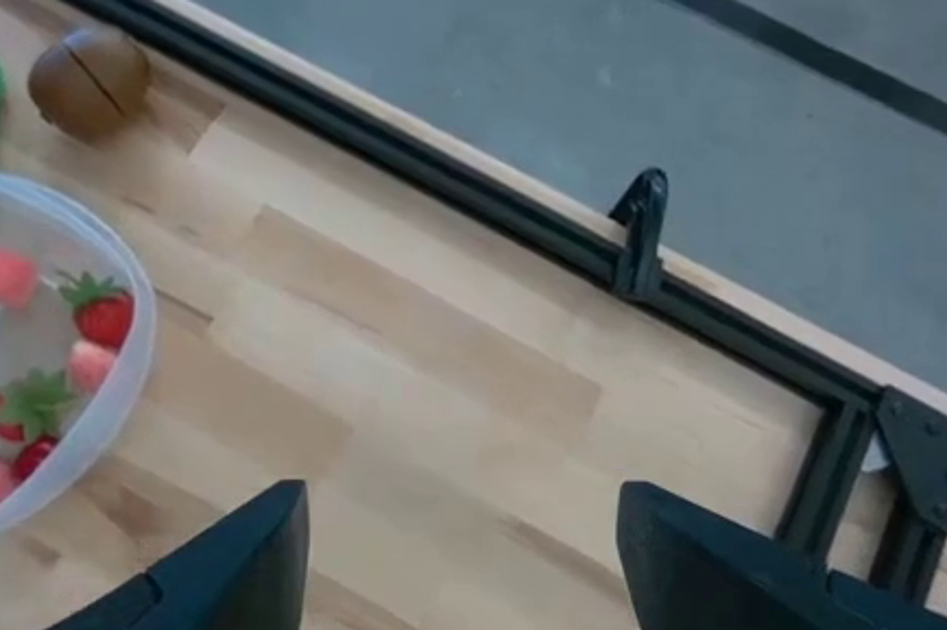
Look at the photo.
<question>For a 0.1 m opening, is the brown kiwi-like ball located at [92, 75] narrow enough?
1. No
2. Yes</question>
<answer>2. Yes</answer>
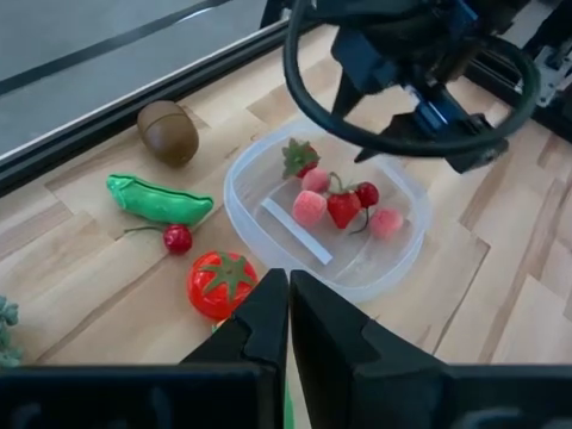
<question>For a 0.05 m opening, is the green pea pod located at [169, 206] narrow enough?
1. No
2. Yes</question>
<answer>2. Yes</answer>
